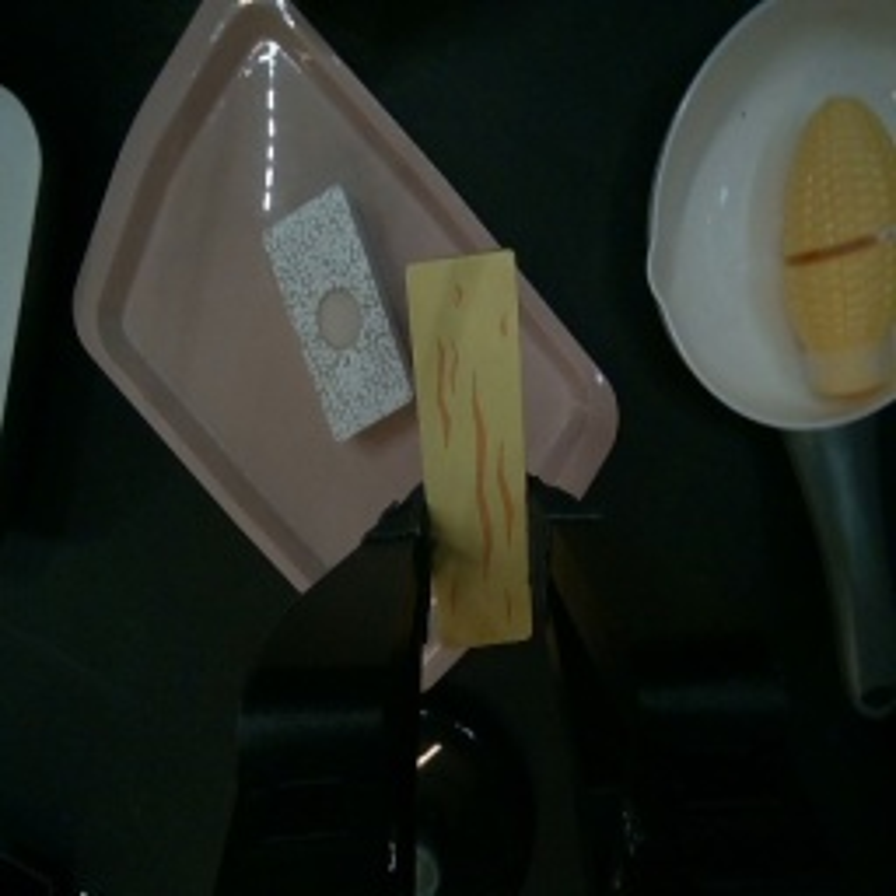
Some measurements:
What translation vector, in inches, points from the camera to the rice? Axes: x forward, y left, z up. (8.5, 1.6, 1.6)
